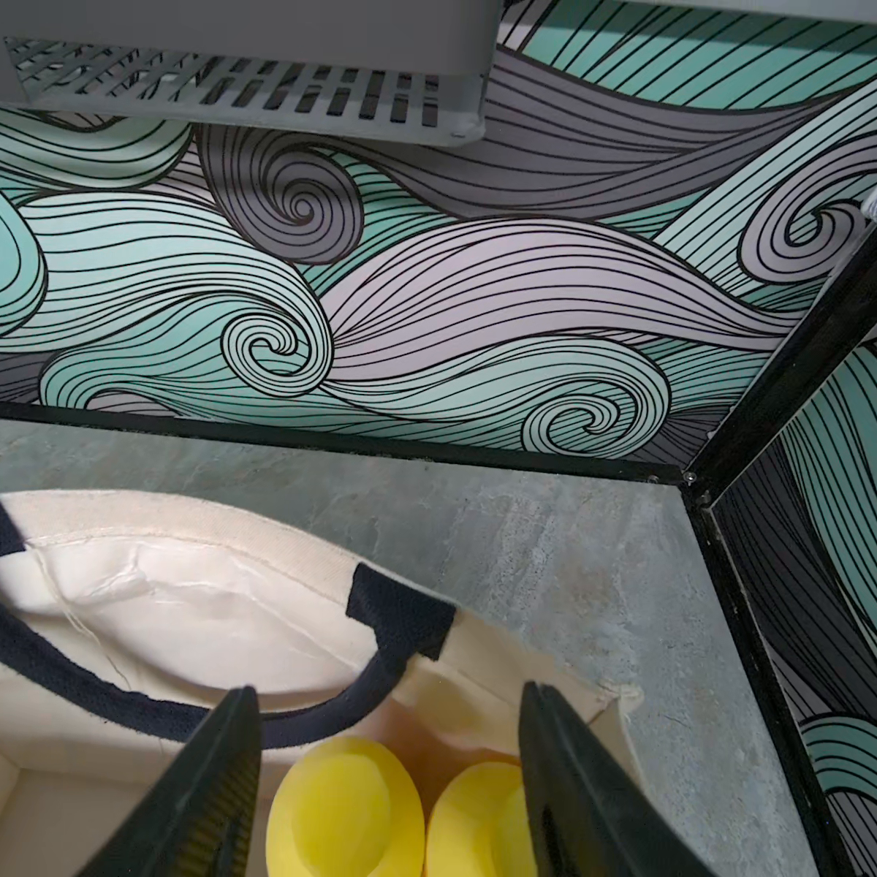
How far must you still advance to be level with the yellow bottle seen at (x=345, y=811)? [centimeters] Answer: 2.4 cm.
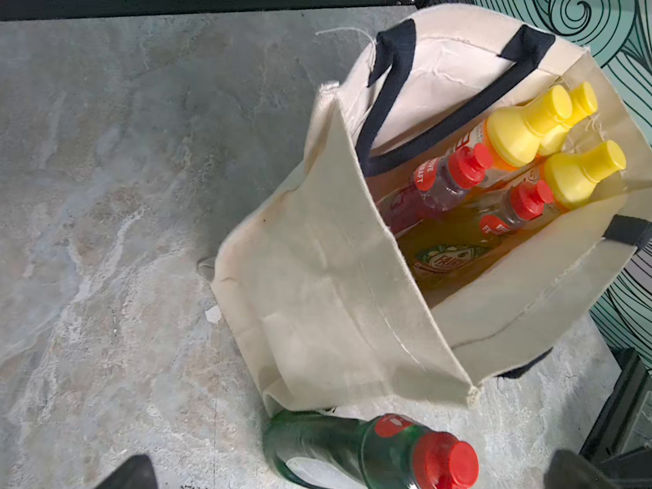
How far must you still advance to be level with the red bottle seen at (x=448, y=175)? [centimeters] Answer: 24.4 cm.
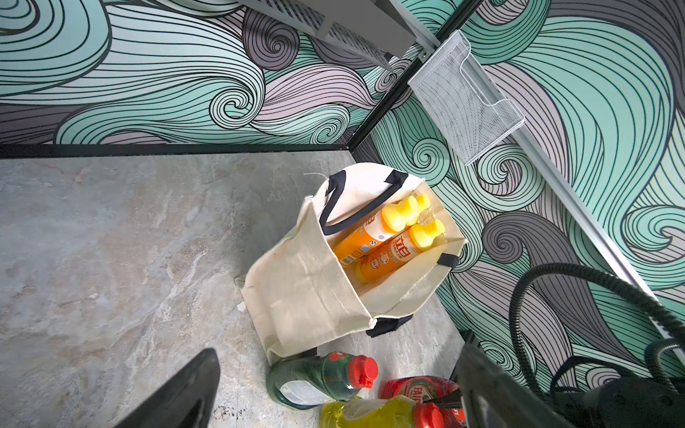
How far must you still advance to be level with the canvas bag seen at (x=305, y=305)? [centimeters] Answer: 16.0 cm.
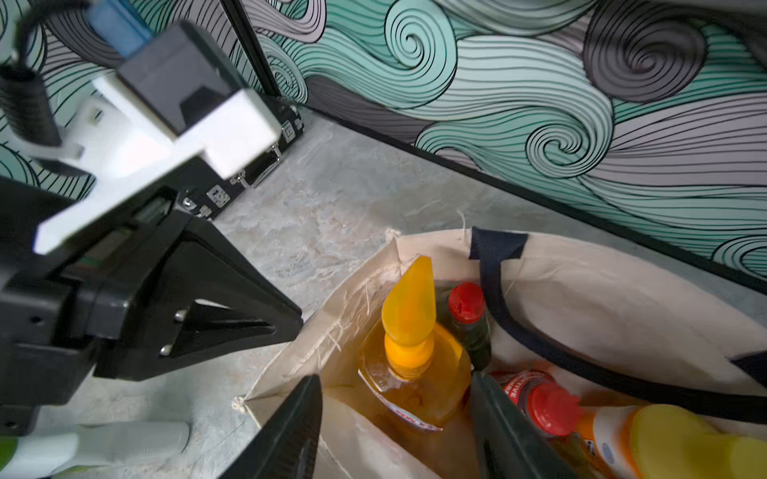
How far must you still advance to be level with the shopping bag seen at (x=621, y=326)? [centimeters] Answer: 9.8 cm.
